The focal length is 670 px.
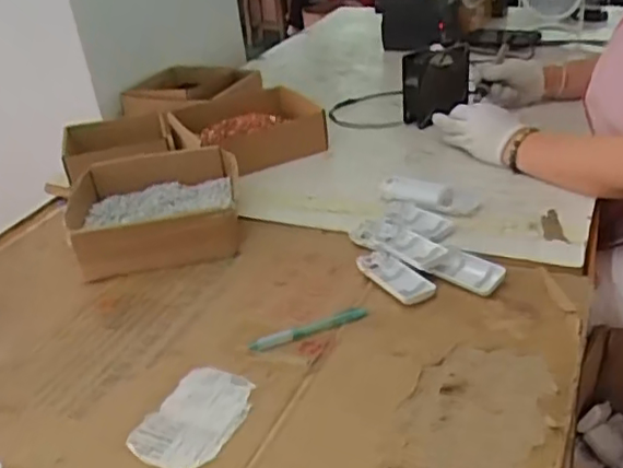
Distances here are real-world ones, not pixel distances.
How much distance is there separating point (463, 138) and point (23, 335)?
24.22 inches

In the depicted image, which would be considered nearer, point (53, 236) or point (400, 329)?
point (400, 329)

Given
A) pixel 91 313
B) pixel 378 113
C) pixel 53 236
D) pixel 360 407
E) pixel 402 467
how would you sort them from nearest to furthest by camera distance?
pixel 402 467
pixel 360 407
pixel 91 313
pixel 53 236
pixel 378 113

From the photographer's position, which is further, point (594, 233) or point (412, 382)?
point (594, 233)

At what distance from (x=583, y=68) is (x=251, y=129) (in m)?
0.53

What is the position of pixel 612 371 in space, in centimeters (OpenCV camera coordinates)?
(39.3, 17.9, 87.2)

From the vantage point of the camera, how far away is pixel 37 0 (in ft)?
3.66

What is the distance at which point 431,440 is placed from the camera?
0.56m

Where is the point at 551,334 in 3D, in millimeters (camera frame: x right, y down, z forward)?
(235, 98, 652)

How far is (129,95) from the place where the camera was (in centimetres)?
112.5

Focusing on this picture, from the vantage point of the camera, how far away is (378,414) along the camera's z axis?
0.58 metres

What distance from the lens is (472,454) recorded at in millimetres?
539

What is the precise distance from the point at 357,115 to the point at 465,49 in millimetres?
197

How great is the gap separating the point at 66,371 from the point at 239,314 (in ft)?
0.61

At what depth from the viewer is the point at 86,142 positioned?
1101 millimetres

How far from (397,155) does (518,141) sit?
0.597 feet

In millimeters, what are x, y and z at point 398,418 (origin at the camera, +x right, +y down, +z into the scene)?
(75, 159, 574)

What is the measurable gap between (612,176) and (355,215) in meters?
0.31

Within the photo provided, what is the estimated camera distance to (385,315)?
0.69m

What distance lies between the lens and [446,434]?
56.0 cm

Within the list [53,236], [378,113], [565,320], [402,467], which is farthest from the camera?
[378,113]

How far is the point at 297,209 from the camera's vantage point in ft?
2.93
